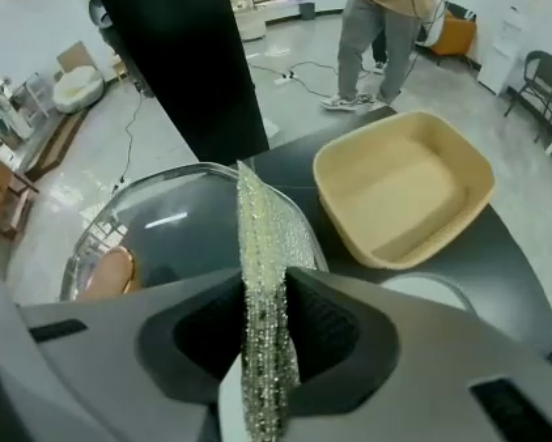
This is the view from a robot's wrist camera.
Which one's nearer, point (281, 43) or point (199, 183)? point (199, 183)
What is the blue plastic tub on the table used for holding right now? Nothing; it's empty, and it's tan, not blue.
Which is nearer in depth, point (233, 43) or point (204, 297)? point (204, 297)
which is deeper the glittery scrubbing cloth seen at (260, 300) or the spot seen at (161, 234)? spot seen at (161, 234)
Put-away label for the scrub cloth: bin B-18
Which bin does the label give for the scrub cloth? The label says the scrub cloth goes in bin B-18.
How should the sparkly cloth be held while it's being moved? Grip it firmly so it doesn't slip.
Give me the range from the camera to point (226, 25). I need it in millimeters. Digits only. 404
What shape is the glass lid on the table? The glass lid is round.
